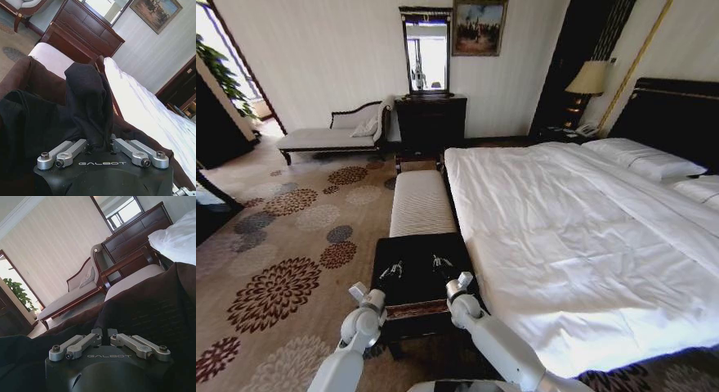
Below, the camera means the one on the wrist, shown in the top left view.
depth of the spot at pixel (186, 0)

From the viewpoint of this photo, the spot at pixel (186, 0) is 10.6 ft away.

depth of the spot at pixel (120, 93)

From the viewpoint of this photo, the spot at pixel (120, 93) is 3.0 ft away.

depth of the spot at pixel (137, 12)

From the viewpoint of this photo, the spot at pixel (137, 12) is 10.4 ft away.

depth of the spot at pixel (27, 7)

From the viewpoint of this photo, the spot at pixel (27, 7) is 7.3 ft away.

depth of the spot at pixel (116, 44)

From the viewpoint of this photo, the spot at pixel (116, 44) is 9.6 ft away.

